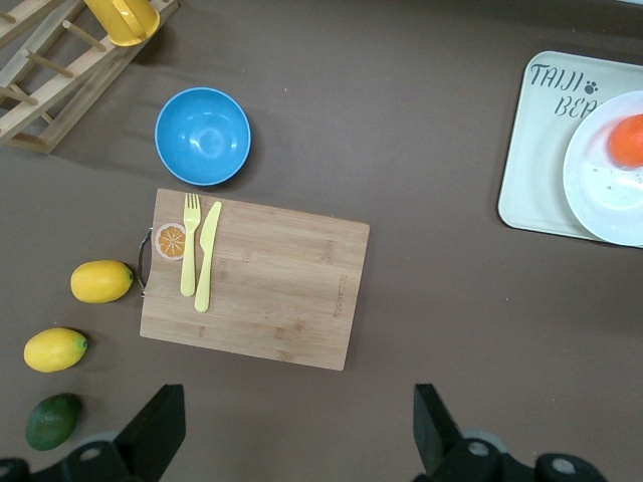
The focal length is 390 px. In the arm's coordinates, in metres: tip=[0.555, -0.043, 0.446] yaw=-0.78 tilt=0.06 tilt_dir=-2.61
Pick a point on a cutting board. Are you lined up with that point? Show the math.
Cutting board: at (286, 266)
Where the gripper would land: (322, 245)
Gap right in the image ≈ -0.055 m
Gap up in the image ≈ -0.032 m
Image right, in the arm's axes = (cos(yaw), sin(yaw)) = (cos(-0.78), sin(-0.78)) = (0.711, -0.703)
Image up, in the arm's axes = (-sin(yaw), cos(yaw)) = (0.703, 0.711)
Move = gap right * image right + gap up * image up = -0.055 * (0.711, -0.703) + (-0.032) * (0.703, 0.711) = (-0.062, 0.016) m
Goal = tip + move = (0.555, -0.043) + (-0.062, 0.016) = (0.493, -0.027) m
Distance to move = sqrt((-0.062)^2 + 0.016^2) = 0.064 m
Lined up (within 0.02 m)? 0.064 >= 0.02, so no
